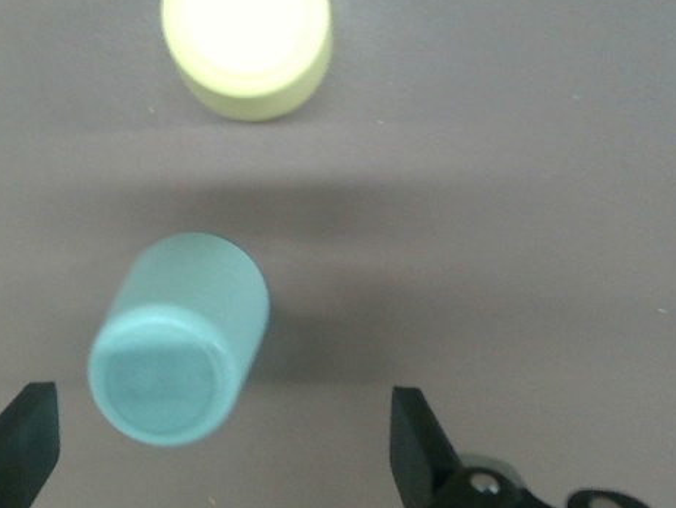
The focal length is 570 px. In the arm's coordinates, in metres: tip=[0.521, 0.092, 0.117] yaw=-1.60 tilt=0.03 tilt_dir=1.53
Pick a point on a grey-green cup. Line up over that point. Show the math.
Grey-green cup: pixel (179, 343)
Where the gripper would land: (242, 332)
Error right in the image ≈ -0.021 m
Error up in the image ≈ 0.001 m
Image right, in the arm's axes = (cos(yaw), sin(yaw)) = (cos(-1.60), sin(-1.60)) = (-0.029, -1.000)
Image up, in the arm's axes = (-sin(yaw), cos(yaw)) = (1.000, -0.029)
Move = error right * image right + error up * image up = -0.021 * (-0.029, -1.000) + 0.001 * (1.000, -0.029) = (0.002, 0.021) m
Goal = tip + move = (0.521, 0.092) + (0.002, 0.021) = (0.523, 0.113) m
Distance to move = sqrt(0.002^2 + 0.021^2) = 0.021 m
Lined up already (within 0.02 m)? 0.021 >= 0.02, so no
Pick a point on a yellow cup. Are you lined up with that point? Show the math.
Yellow cup: pixel (248, 19)
Where the gripper would land: (242, 332)
Error right in the image ≈ 0.005 m
Error up in the image ≈ 0.113 m
Image right, in the arm's axes = (cos(yaw), sin(yaw)) = (cos(-1.60), sin(-1.60)) = (-0.029, -1.000)
Image up, in the arm's axes = (-sin(yaw), cos(yaw)) = (1.000, -0.029)
Move = error right * image right + error up * image up = 0.005 * (-0.029, -1.000) + 0.113 * (1.000, -0.029) = (0.113, -0.008) m
Goal = tip + move = (0.521, 0.092) + (0.113, -0.008) = (0.634, 0.084) m
Distance to move = sqrt(0.113^2 + (-0.008)^2) = 0.113 m
Lined up (within 0.02 m)? 0.113 >= 0.02, so no
